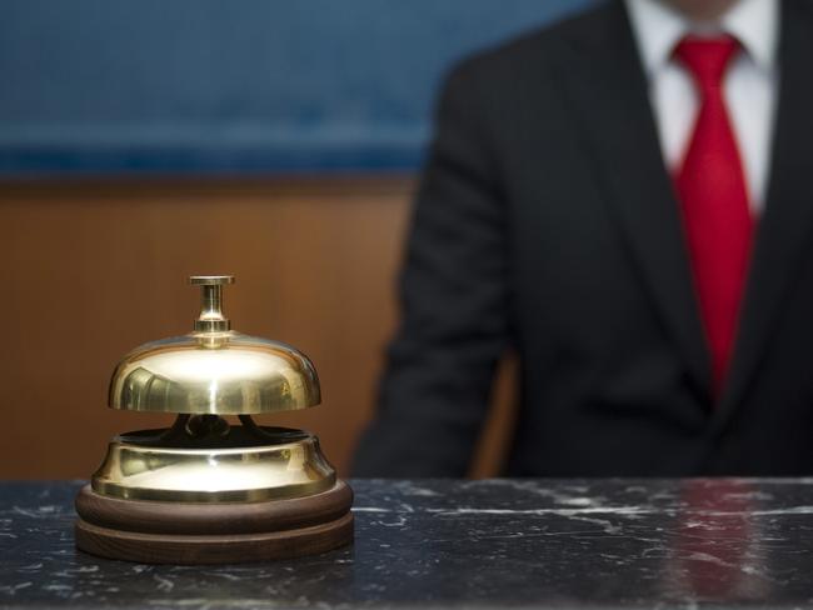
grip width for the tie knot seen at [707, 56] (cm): 5
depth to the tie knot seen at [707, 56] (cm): 162
